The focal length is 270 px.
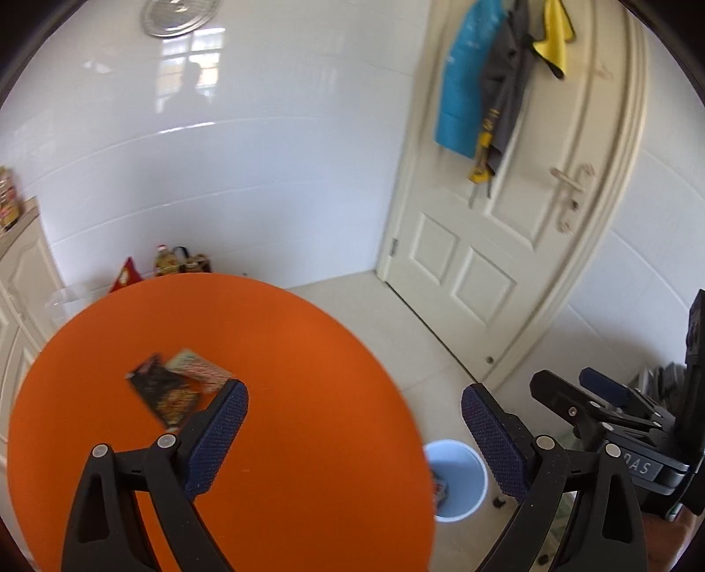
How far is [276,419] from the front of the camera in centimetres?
29.1

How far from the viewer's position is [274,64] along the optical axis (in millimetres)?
727

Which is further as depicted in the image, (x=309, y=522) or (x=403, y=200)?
(x=403, y=200)

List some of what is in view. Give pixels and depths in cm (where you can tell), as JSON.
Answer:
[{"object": "dark wrapper", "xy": [164, 392]}, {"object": "orange tabletop", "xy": [287, 352], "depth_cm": 36.7}, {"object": "pale wrapper", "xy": [199, 368]}]

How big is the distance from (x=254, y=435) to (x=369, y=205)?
1312 millimetres

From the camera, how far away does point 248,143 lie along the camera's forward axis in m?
0.905

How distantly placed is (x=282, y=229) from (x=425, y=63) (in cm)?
110.5

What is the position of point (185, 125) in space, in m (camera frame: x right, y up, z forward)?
(-0.605, 0.615, 0.725)

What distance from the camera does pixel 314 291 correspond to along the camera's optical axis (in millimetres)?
1523

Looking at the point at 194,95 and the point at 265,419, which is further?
the point at 194,95

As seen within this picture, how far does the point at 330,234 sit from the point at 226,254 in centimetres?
53.9

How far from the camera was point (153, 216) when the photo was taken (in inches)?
34.29

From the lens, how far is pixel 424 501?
23.5 centimetres

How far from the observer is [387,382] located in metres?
0.354

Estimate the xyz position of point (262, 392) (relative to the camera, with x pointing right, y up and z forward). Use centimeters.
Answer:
(-11.1, -12.2, 31.4)

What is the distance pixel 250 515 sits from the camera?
0.199 m

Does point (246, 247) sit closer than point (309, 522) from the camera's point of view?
No

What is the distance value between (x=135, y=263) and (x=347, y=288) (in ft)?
3.743
